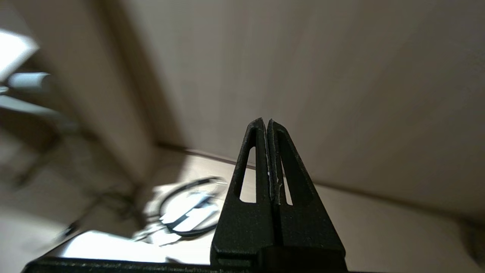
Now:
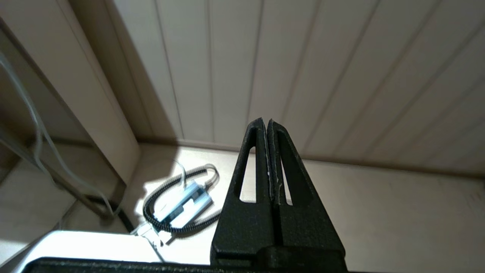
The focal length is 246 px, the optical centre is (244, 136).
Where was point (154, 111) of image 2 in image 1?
[174, 130]
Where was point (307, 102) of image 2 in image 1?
[306, 154]
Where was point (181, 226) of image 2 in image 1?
[187, 230]
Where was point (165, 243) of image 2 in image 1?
[170, 243]
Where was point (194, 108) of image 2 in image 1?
[210, 136]
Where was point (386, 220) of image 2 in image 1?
[356, 251]
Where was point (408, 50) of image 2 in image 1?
[394, 143]
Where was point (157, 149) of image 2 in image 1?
[173, 157]
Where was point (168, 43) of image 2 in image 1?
[197, 95]
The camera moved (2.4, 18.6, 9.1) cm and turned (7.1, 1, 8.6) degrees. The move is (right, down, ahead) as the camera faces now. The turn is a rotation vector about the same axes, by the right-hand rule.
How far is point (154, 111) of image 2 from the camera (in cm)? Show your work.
Match in image 1: (174, 130)
Lens distortion: small
Without the rotation = (174, 130) rotated by (-7.1, -1, -8.6) degrees = (171, 172)
Shift in y = 172 − 111 = 61 px
Pixels from centre = 172 − 136 = 36 px
Depth = (focal length × move down − pixels from centre × move ahead) / shift = (246 × 18.6 − 36 × 9.1) / 61 = (4575.6 − 327.6) / 61 = 4248 / 61 = 69.6 cm
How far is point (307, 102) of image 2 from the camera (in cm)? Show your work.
Match in image 1: (306, 154)
Lens distortion: small
Without the rotation = (306, 154) rotated by (-7.1, -1, -8.6) degrees = (307, 175)
Shift in y = 175 − 102 = 73 px
Pixels from centre = 175 − 136 = 39 px
Depth = (focal length × move down − pixels from centre × move ahead) / shift = (246 × 18.6 − 39 × 9.1) / 73 = (4575.6 − 354.9) / 73 = 4220.7 / 73 = 57.8 cm
